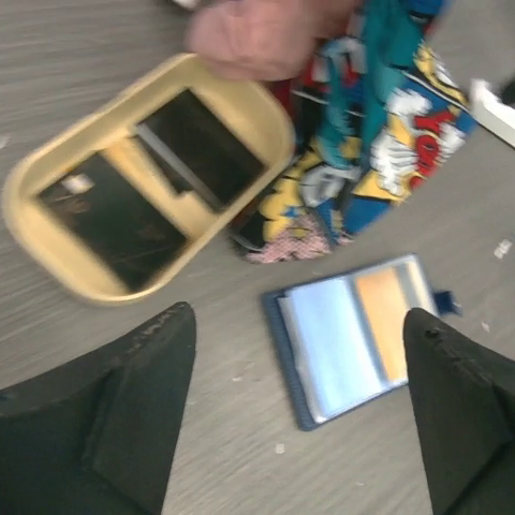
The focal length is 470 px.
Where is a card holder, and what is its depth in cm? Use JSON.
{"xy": [334, 343], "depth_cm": 34.9}
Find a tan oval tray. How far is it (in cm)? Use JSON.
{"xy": [28, 205], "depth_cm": 27.7}
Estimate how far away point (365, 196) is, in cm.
40.7
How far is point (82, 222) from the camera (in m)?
0.290
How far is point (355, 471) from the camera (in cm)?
34.5
